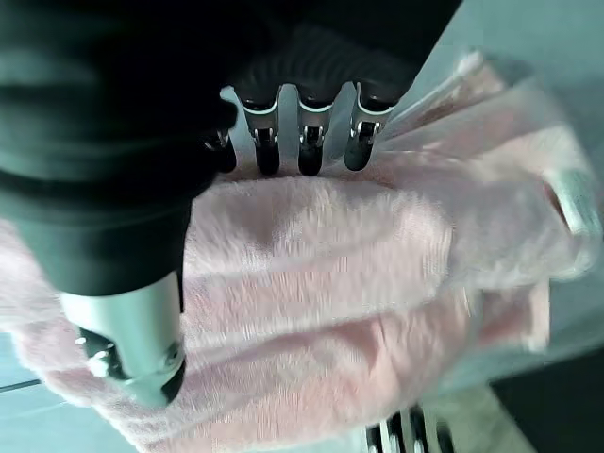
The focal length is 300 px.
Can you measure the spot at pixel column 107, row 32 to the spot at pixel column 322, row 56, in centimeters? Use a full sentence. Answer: The vector from the spot at pixel column 107, row 32 to the spot at pixel column 322, row 56 has a length of 4.6 cm.
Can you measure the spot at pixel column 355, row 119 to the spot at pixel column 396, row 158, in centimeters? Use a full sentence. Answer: The vector from the spot at pixel column 355, row 119 to the spot at pixel column 396, row 158 has a length of 5.3 cm.
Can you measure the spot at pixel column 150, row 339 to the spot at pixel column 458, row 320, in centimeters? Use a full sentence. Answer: The vector from the spot at pixel column 150, row 339 to the spot at pixel column 458, row 320 has a length of 23.8 cm.
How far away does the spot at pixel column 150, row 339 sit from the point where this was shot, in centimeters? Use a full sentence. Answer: Measured from the camera, the spot at pixel column 150, row 339 is 7.2 cm away.
